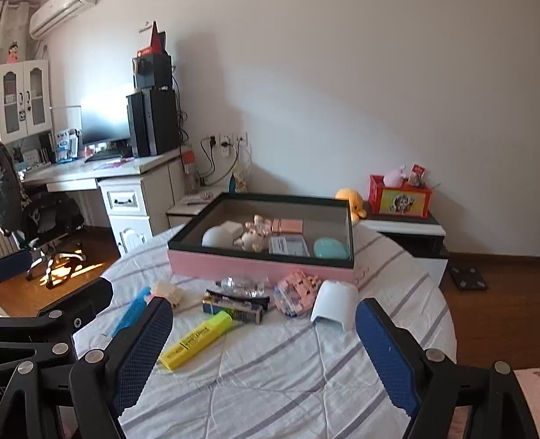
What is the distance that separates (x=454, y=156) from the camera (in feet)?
4.38

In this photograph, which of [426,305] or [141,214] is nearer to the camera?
[426,305]

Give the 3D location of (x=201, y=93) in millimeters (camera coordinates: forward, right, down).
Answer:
(1467, -410, -769)

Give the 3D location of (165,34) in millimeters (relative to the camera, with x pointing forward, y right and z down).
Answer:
(1220, -601, -1096)

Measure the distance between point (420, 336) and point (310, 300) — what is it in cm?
15.0

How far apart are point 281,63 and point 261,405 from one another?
5.052ft

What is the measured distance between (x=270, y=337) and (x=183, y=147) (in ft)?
4.83

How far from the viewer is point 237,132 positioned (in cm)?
153.1

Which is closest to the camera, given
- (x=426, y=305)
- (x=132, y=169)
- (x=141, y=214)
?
(x=426, y=305)

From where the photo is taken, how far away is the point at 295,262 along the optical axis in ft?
1.16

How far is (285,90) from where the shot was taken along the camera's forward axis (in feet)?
4.57

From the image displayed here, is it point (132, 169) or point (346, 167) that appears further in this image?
point (346, 167)

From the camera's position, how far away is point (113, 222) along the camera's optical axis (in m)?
1.29

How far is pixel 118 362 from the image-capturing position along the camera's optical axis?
6.4 centimetres

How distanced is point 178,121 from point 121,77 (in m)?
0.61

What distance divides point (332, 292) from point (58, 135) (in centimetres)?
253.0

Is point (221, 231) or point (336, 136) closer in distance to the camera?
point (221, 231)

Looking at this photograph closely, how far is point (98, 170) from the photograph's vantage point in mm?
1212

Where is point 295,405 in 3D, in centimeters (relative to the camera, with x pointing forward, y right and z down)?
(20.9, 2.5, 17.4)

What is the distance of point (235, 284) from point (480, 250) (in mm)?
1969

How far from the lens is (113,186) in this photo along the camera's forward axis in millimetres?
1189

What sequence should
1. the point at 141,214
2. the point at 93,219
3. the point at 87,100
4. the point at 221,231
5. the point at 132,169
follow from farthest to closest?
the point at 93,219 > the point at 87,100 > the point at 141,214 > the point at 132,169 > the point at 221,231

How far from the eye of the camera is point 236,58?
53.32 inches
